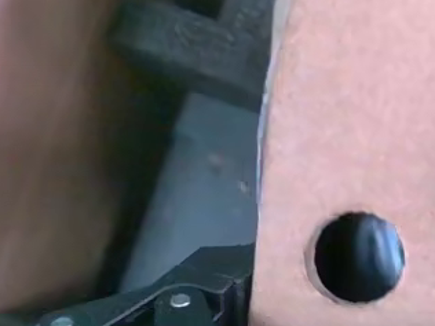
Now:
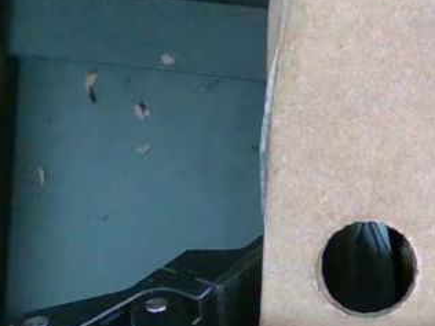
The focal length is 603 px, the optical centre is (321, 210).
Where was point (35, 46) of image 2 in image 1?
[188, 130]
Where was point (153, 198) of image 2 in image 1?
[232, 244]
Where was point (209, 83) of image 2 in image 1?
hidden
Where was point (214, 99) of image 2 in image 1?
hidden
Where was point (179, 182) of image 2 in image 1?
[252, 238]
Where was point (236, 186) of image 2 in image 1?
hidden
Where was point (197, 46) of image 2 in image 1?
hidden
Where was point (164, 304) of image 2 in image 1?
on the gripper
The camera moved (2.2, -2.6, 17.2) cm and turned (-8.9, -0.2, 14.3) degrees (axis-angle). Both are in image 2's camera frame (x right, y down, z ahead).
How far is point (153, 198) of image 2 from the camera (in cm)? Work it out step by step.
Same point in image 1: (232, 244)
Lens distortion: small
With the camera's turn undone = (232, 244) rotated by (8.9, 0.2, -14.3) degrees = (234, 172)
Shift in x = 234 - 153 = 81 px
Pixels from centre = 234 - 321 = -87 px
Depth = (focal length * move right - pixels from centre * move ahead) / shift = (603 * 2.2 - (-87) * 17.2) / 81 = (1326.6 - (-1496.4)) / 81 = 2823 / 81 = 34.9 cm
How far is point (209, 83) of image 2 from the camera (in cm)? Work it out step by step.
Same point in image 1: hidden, so can't triangulate
Depth by eye ~ 33.4 cm
